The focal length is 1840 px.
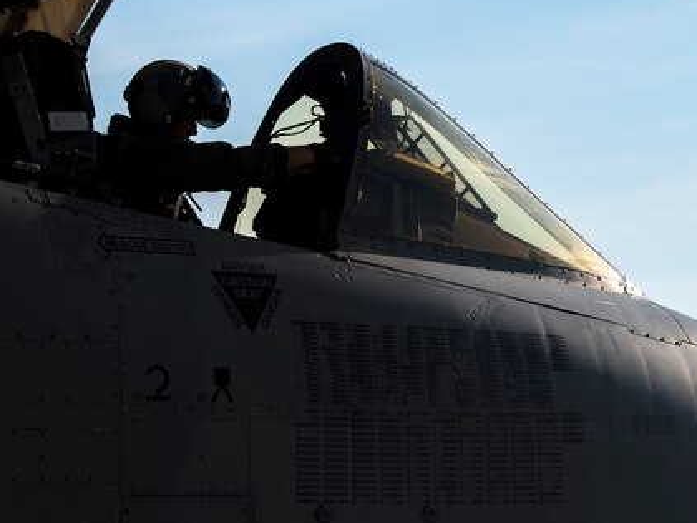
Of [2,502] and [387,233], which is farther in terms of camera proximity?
[387,233]

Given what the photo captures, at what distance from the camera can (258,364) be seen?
9249 millimetres

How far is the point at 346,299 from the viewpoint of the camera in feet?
31.6

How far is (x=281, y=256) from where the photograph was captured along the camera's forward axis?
963cm

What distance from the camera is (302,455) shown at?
924 cm

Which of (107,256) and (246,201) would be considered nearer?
(107,256)

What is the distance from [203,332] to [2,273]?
3.40 ft

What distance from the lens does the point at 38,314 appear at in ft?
29.0

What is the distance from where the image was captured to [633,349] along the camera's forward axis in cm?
1033

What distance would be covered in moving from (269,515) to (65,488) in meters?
1.02

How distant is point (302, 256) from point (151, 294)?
0.95 meters

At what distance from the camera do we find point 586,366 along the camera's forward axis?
1005 centimetres

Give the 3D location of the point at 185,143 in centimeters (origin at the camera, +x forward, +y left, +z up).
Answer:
(1023, 91, 65)

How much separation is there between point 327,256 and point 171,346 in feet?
3.74

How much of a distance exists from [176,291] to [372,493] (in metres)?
1.42

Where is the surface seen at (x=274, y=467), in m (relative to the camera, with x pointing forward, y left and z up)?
(9.17, 0.37, -1.02)

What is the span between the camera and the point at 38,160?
9.74 metres

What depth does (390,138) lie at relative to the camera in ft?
34.5

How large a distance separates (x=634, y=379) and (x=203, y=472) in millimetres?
2575

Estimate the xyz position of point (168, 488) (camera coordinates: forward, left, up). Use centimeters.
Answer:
(897, 87, -110)
